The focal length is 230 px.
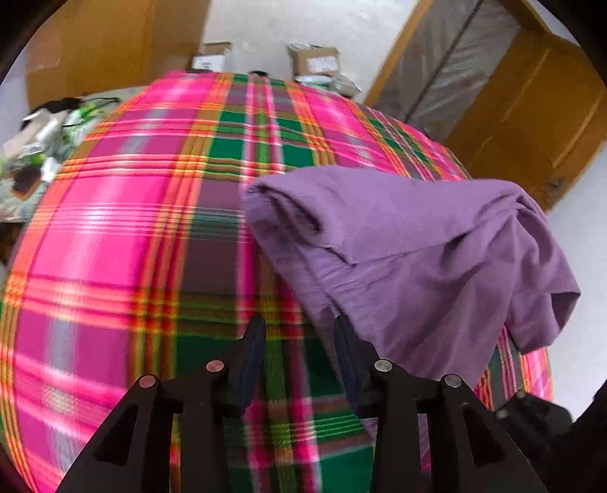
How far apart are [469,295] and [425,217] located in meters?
0.081

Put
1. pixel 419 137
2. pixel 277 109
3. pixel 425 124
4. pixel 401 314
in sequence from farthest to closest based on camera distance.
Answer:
1. pixel 425 124
2. pixel 419 137
3. pixel 277 109
4. pixel 401 314

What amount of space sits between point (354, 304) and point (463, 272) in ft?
0.422

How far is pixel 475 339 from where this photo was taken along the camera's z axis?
142 millimetres

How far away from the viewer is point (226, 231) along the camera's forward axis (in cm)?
16.1

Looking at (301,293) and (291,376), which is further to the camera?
(301,293)

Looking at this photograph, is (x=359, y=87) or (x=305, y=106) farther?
(x=359, y=87)

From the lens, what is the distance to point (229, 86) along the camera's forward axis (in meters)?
0.309

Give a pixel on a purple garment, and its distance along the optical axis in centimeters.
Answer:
[417, 250], 18.3 centimeters

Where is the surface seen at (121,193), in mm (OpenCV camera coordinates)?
(-151, -56, 146)

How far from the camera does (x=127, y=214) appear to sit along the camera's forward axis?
0.139 metres

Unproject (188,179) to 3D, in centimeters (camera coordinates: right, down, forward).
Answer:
(-9.7, -6.9, 17.4)

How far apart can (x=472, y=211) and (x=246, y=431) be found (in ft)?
0.964

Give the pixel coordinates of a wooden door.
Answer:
(531, 114)

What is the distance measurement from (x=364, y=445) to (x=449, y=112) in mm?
1993

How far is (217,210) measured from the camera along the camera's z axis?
0.547 ft

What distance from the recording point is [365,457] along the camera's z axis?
0.344 feet

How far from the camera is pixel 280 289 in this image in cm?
15.1

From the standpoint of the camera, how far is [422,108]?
1271mm
